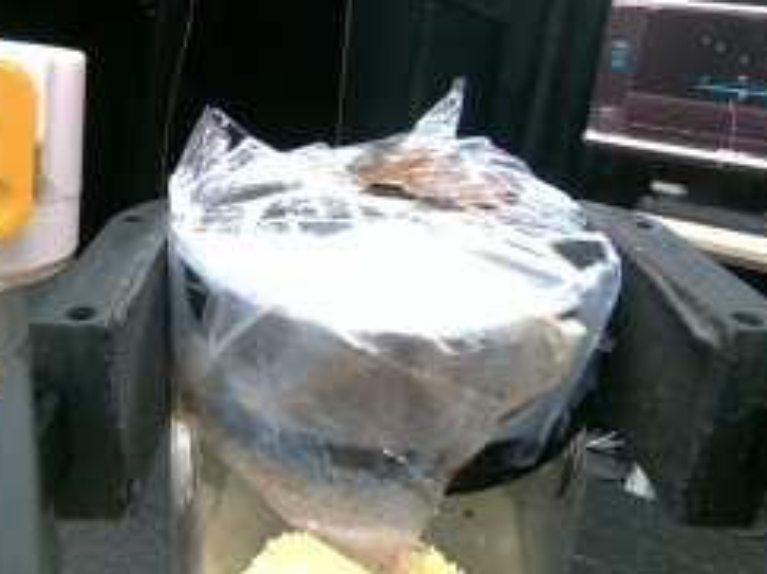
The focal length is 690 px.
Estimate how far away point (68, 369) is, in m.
0.067
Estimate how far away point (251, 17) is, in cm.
140.5
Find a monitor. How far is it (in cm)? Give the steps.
Pixel: (752, 87)
Edge pixels: (750, 168), (763, 7)
Size in the image = √((763 − 750)² + (168 − 7)²) = 162 px
True size ≈ 34.7 cm
Depth = focal length × true size ÷ size in the image = 690 × 34.7 ÷ 162 = 147.8 cm
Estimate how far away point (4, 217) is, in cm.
13.1
